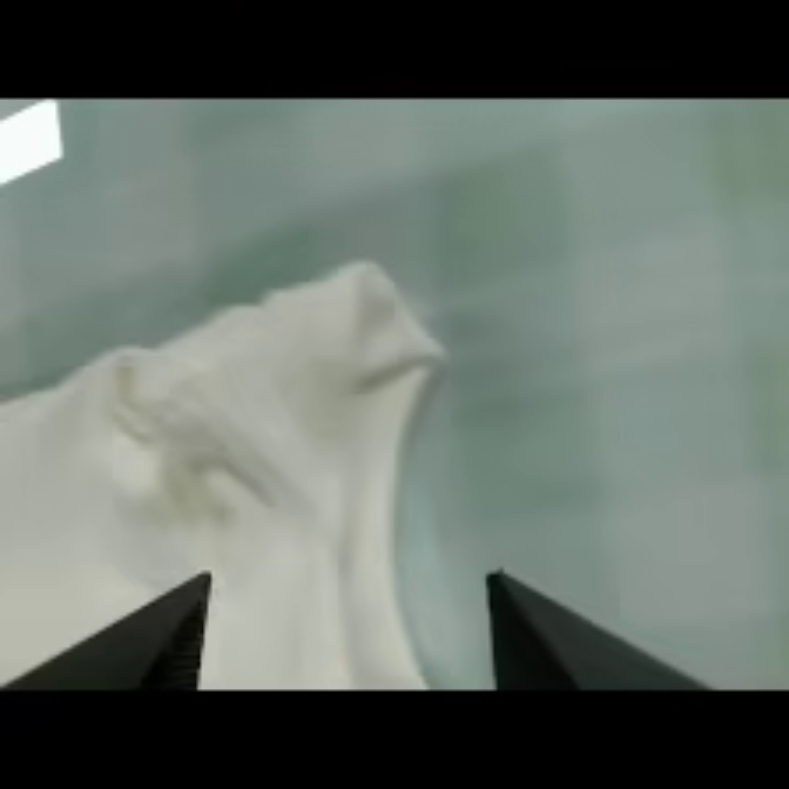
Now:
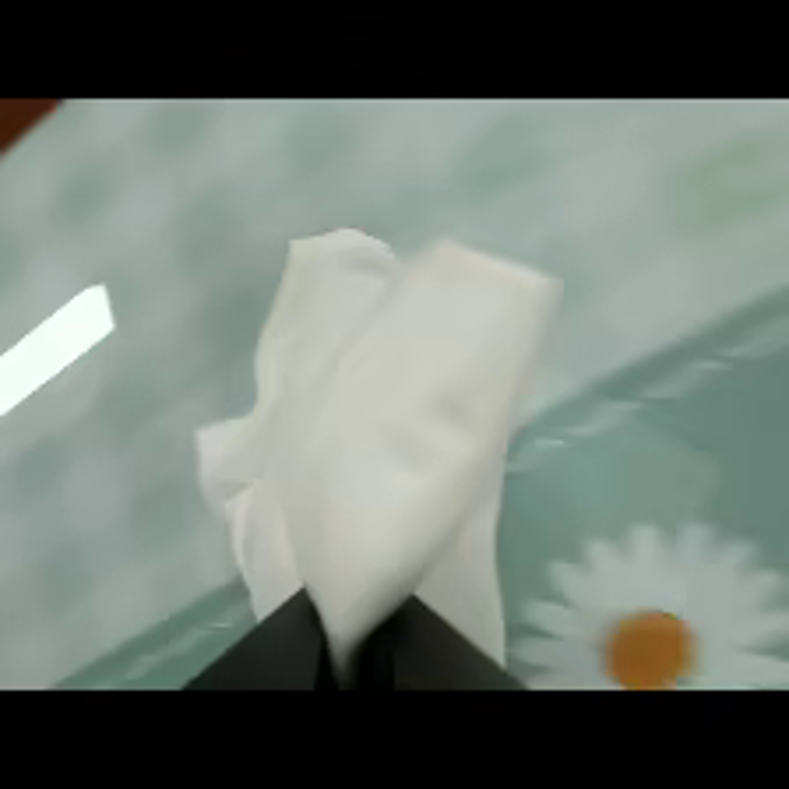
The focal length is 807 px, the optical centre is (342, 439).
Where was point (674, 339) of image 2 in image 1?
out of view
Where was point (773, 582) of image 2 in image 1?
out of view
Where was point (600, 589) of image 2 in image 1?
out of view
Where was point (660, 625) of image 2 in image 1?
out of view
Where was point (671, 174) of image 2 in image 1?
out of view
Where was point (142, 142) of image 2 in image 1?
out of view
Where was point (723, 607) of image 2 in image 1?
out of view
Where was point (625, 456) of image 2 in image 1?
out of view
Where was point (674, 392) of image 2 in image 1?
out of view
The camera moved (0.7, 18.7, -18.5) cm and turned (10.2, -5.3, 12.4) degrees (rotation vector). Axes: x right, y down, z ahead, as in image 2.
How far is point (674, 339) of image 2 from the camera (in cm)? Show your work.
In image 1: out of view, so can't triangulate
Depth by eye ≈ 37.2 cm
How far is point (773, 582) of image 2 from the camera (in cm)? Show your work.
In image 1: out of view, so can't triangulate
Depth by eye ≈ 34.4 cm
